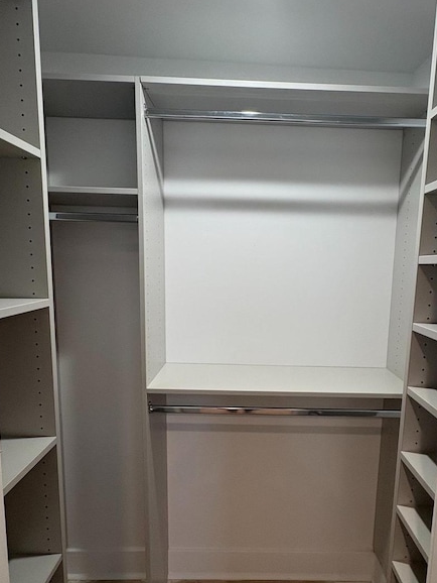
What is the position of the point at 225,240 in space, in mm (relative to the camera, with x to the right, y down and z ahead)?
(38, -240, 1775)

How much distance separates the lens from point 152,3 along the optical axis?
134cm

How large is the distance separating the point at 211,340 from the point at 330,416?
67 cm

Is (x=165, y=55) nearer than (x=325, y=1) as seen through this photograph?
No

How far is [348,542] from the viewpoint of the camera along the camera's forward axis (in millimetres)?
1842

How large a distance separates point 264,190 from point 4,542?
1534 mm

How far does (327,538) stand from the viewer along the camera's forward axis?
185 cm

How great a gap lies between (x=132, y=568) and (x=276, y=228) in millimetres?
1899

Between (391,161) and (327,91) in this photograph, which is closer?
(327,91)

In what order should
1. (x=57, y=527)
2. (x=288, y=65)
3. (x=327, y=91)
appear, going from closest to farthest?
1. (x=57, y=527)
2. (x=327, y=91)
3. (x=288, y=65)

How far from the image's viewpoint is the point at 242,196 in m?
1.75

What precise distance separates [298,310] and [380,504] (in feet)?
3.54

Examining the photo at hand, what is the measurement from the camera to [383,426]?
177cm

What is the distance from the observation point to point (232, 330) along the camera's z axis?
181 centimetres

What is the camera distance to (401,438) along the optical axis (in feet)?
3.85

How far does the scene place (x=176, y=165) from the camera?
69.2 inches

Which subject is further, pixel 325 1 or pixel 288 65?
pixel 288 65

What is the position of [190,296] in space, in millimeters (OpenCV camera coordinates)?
(-128, 26, 1812)

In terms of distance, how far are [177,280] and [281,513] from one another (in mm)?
1326

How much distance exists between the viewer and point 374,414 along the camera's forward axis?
5.12 feet

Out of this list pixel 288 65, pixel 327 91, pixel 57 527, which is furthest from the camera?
pixel 288 65

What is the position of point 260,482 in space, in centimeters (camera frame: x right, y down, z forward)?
(22, 100, 186)

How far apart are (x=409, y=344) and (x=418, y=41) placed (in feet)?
3.82
